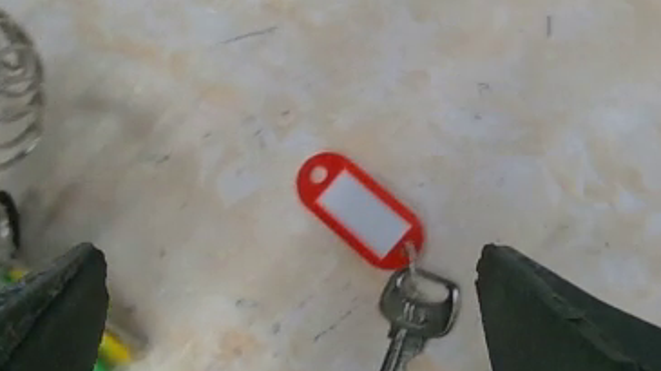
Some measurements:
The red-tagged key measures 2.1 cm across.
The scene depth at the red-tagged key is 24.0 cm.
The object referred to as the red-tagged key is roughly 4.6 cm long.
